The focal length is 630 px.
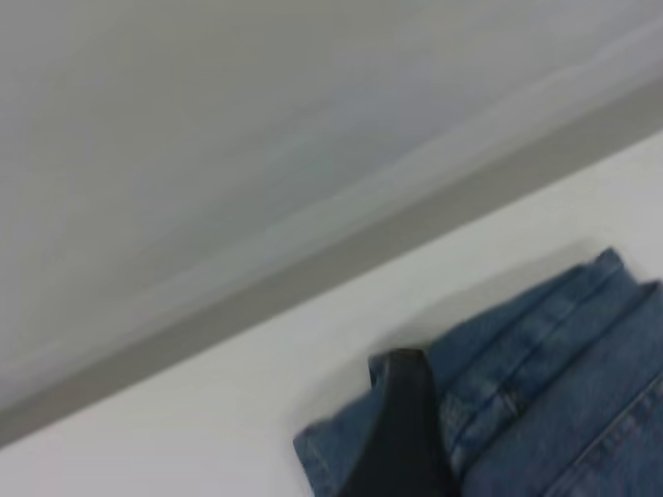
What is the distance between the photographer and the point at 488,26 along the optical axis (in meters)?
0.404

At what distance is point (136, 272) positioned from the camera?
0.457 meters

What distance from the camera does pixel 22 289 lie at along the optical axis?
434 millimetres

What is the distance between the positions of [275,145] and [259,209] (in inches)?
2.27

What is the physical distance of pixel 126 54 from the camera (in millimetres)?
328

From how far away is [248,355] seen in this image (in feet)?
1.573

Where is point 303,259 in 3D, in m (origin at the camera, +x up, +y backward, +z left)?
(-0.003, -0.507, 0.028)

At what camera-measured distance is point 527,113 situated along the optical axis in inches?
18.90

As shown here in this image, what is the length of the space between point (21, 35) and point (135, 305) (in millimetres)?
230

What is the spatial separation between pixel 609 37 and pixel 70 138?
0.370 m

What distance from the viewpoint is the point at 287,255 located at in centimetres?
49.9

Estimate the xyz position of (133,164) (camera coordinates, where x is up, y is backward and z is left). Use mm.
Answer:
(55, -383, 123)

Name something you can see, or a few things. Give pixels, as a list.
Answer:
- pants [549, 384]

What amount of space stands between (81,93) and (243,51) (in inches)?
3.49

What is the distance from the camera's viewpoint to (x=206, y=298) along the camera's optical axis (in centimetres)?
50.4
